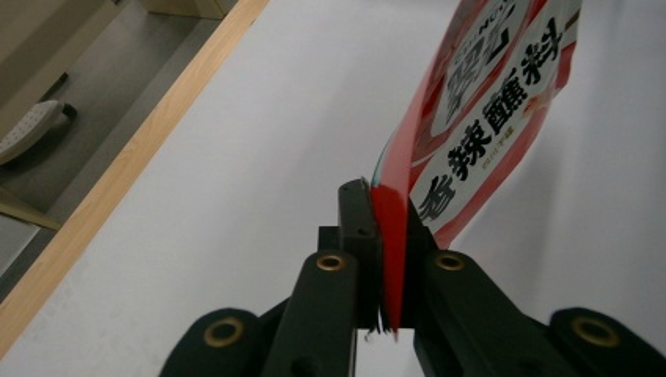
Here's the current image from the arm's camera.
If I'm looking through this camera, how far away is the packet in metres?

0.157 m

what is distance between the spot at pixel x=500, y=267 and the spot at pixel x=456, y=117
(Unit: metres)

0.155 m

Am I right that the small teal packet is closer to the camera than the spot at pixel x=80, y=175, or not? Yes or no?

no small teal packet in this image

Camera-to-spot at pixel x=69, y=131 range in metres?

1.530 m

